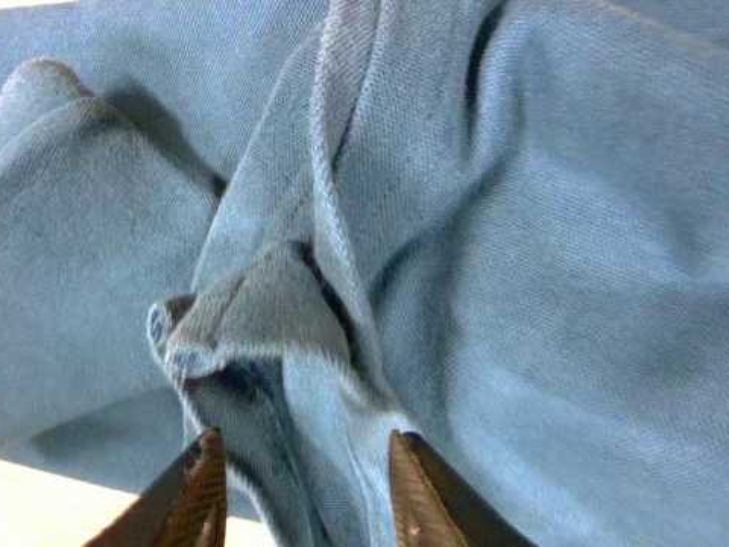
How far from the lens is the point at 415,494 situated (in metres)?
0.075

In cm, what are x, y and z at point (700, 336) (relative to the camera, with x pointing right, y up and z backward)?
(9.6, -1.8, -14.9)

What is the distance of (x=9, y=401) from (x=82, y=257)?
0.068 meters

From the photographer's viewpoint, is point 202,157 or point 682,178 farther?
point 202,157

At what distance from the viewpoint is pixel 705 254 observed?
0.471ft

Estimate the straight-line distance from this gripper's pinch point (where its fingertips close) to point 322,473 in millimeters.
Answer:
53

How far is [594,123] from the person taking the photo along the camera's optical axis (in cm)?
13.8

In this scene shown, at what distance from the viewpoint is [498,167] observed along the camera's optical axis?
14.5 centimetres

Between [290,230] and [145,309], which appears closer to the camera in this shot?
[290,230]

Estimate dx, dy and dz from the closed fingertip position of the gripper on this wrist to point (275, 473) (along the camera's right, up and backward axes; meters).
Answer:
(-0.017, -0.023, -0.046)

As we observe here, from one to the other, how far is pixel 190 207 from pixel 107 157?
30 mm

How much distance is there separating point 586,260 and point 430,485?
10.2 centimetres

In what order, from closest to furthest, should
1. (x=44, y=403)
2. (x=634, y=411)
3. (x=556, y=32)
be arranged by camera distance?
(x=556, y=32) < (x=634, y=411) < (x=44, y=403)

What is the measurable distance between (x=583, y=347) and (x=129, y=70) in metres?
0.173

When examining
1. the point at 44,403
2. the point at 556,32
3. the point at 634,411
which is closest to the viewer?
the point at 556,32

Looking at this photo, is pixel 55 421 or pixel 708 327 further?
pixel 55 421

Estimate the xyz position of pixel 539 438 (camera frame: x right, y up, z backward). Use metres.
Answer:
(0.054, -0.051, -0.158)

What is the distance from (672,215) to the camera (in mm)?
142

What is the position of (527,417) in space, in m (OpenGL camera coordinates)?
(0.050, -0.044, -0.157)

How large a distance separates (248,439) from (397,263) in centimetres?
6.7

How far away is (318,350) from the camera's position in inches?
4.85

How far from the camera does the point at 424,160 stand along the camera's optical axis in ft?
0.447

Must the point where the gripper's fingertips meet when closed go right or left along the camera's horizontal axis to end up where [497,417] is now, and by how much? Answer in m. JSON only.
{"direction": "right", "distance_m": 0.051}

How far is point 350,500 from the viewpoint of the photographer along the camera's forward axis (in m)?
0.142

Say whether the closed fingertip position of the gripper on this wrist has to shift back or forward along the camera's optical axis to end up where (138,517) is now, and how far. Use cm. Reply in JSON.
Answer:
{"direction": "back", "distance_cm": 3.7}

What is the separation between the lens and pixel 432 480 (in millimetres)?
72
